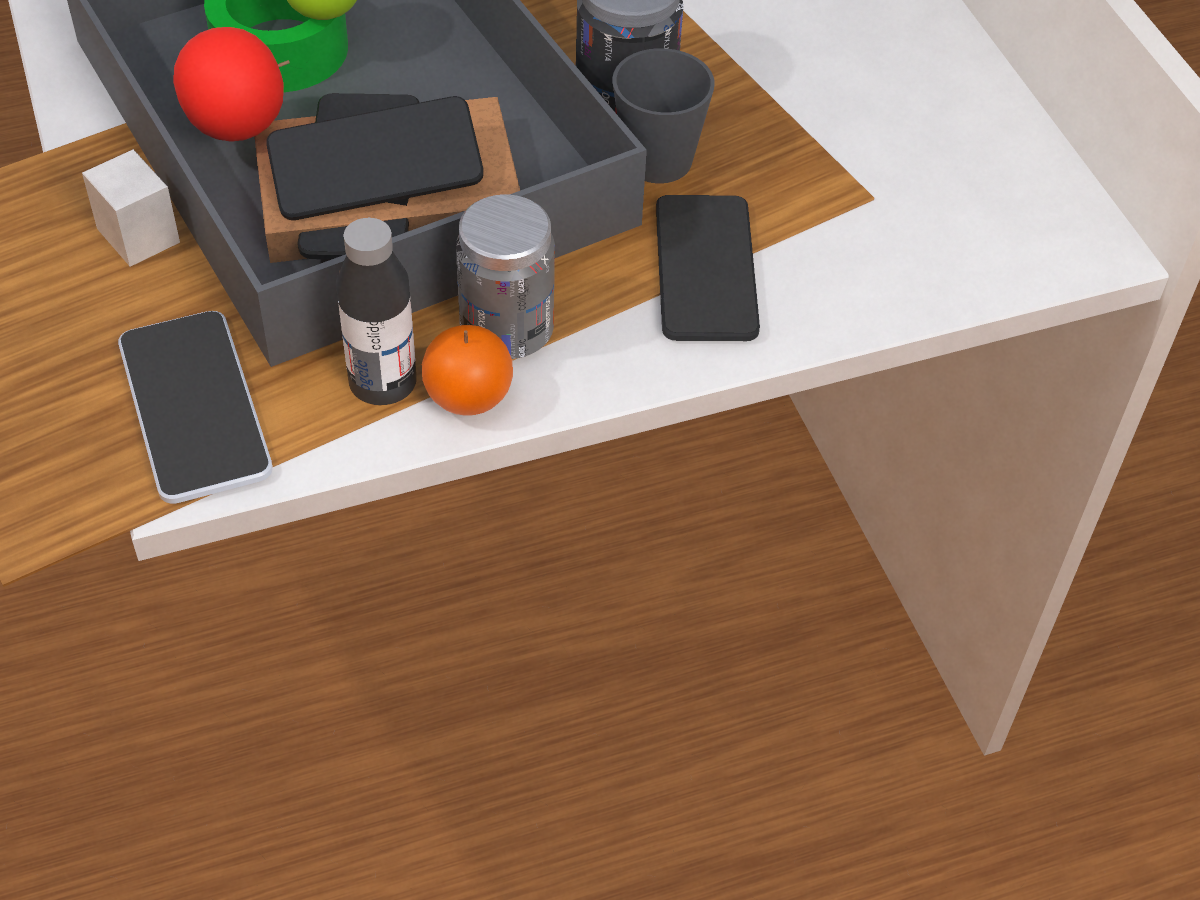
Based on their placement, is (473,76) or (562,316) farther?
(473,76)

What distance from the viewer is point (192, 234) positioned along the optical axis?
130.7cm

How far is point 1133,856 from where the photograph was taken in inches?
70.99

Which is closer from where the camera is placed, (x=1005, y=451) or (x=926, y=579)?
(x=1005, y=451)

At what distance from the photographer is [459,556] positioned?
2.011m

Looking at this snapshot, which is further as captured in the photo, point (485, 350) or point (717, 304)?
point (717, 304)

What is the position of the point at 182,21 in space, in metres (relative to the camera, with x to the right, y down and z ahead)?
(-0.345, -0.354, 1.457)

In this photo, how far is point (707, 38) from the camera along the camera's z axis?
1468mm

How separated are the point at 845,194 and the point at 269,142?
0.436m

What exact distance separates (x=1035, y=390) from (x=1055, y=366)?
5.0cm

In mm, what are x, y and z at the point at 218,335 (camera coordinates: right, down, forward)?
(-267, -80, 1236)

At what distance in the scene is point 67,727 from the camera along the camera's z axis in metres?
1.861

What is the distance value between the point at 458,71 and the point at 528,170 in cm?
13.0

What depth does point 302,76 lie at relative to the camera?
4.592ft

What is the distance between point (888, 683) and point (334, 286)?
3.102 ft

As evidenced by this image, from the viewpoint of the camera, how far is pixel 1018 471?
1.630 meters

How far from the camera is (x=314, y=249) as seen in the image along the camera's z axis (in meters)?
1.261
